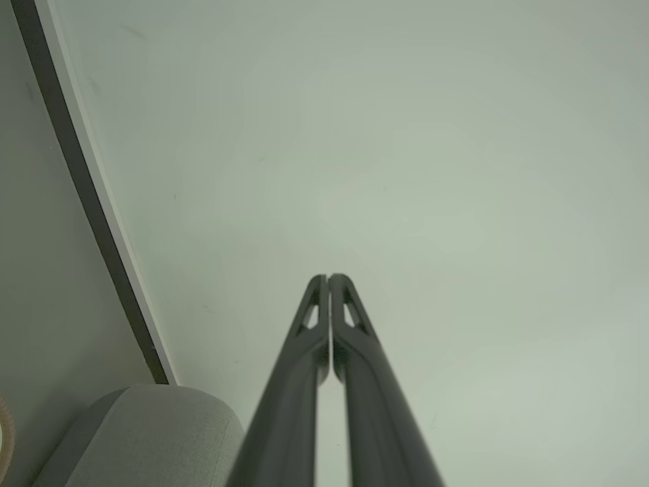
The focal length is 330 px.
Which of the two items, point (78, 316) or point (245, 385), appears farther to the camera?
point (245, 385)

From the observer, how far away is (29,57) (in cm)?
54.0

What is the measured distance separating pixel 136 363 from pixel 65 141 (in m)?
0.573

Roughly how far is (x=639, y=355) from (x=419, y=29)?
0.993 m

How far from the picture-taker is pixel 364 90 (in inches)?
22.18

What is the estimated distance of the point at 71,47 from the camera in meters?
0.538

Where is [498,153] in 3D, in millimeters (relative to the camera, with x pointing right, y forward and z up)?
(319, 609, 164)

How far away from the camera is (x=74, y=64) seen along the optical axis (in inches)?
21.67

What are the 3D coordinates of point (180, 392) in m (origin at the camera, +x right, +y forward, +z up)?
(-0.289, 0.645, -0.300)

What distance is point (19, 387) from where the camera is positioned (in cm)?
52.1

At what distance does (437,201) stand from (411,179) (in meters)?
0.071

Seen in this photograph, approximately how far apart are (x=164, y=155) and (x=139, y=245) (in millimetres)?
223

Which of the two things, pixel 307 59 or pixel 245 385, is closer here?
pixel 307 59

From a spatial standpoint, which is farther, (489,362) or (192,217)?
(489,362)

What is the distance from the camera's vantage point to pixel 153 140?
61.0 cm

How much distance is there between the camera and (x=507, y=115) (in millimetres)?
577

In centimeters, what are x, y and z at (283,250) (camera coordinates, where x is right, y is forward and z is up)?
(-8.8, 71.9, -1.5)

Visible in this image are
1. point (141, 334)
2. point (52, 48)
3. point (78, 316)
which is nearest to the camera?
point (52, 48)

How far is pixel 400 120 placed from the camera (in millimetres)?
586

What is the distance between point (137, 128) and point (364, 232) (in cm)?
47.2

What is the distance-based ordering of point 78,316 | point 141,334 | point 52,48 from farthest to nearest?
point 141,334, point 78,316, point 52,48

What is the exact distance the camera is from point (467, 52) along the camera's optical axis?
1.749ft

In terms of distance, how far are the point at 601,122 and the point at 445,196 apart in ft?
0.944
